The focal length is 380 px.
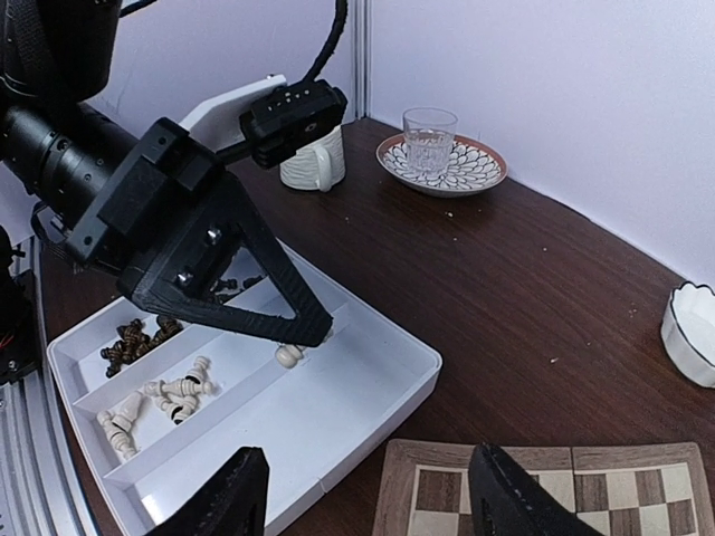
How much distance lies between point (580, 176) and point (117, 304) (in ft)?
2.138

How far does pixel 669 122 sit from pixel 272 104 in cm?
52.3

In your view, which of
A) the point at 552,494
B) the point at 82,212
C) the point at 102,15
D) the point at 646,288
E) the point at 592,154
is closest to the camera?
the point at 102,15

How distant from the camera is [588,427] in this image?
0.898 ft

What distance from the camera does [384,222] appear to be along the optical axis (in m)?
0.495

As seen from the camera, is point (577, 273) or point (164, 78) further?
point (164, 78)

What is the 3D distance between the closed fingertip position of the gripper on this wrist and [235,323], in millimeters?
85

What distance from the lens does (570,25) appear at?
422 mm

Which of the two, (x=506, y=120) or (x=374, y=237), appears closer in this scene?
(x=374, y=237)

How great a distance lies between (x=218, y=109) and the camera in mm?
158

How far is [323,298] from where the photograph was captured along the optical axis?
14.56 inches

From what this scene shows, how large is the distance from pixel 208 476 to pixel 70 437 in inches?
5.98

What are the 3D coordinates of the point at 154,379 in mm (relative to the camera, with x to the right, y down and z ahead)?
(-193, 106, 304)

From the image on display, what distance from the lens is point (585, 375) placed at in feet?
1.032

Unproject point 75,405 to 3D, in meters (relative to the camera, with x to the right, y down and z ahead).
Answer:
(-0.246, 0.120, 0.244)

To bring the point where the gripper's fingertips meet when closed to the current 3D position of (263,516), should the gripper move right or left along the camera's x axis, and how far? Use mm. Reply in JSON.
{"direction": "left", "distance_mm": 31}

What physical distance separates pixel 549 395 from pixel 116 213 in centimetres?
34.5

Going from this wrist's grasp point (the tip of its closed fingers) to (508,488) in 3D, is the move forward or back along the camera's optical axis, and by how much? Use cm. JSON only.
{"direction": "back", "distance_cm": 2.3}

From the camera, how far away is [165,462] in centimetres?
24.7

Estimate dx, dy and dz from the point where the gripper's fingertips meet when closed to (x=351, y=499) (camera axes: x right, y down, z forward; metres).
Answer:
(-0.010, 0.116, 0.148)

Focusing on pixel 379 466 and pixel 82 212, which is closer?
pixel 82 212

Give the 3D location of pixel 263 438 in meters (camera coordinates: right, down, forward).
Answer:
(-0.079, 0.137, 0.272)

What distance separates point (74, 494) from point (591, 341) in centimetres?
51.5

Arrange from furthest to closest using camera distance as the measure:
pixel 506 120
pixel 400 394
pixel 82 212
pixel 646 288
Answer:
pixel 506 120 > pixel 646 288 > pixel 400 394 > pixel 82 212

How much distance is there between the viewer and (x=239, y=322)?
0.151 meters

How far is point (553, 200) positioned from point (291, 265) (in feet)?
1.739

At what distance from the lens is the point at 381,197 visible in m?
0.542
